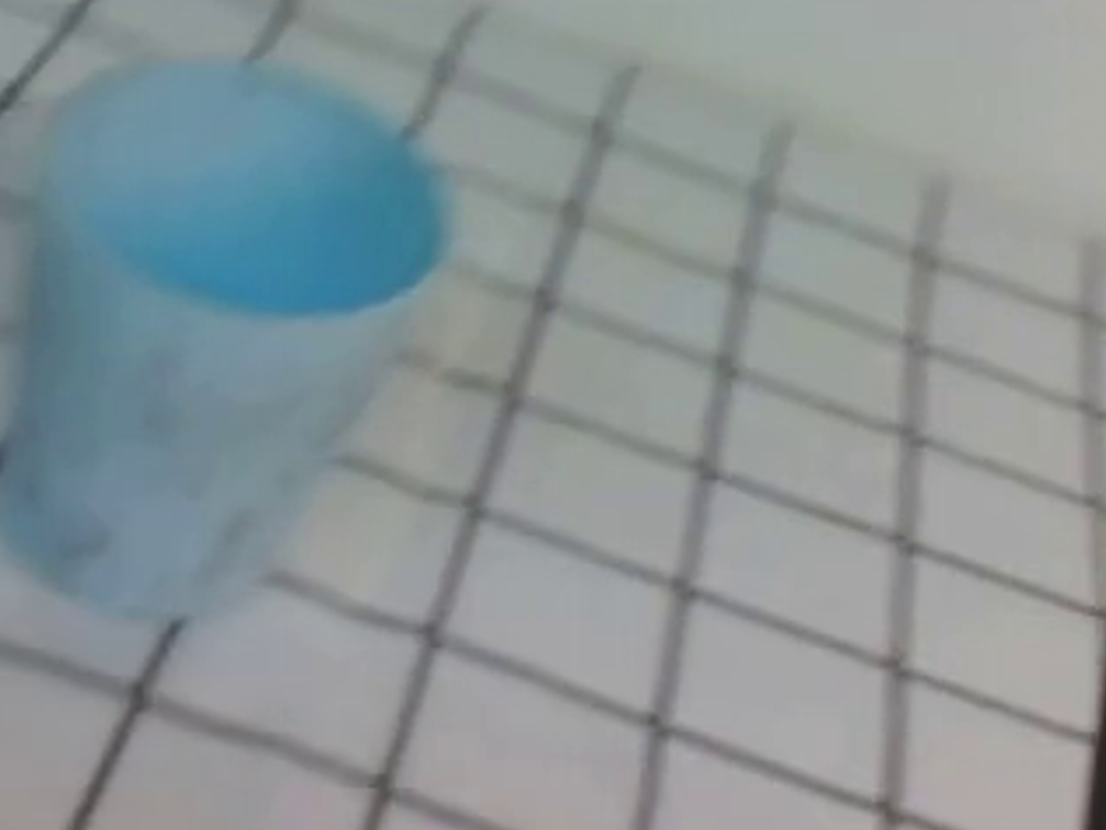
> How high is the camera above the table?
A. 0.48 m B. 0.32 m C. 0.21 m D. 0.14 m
B. 0.32 m
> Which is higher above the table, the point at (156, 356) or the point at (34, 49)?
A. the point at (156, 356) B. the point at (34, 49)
A. the point at (156, 356)
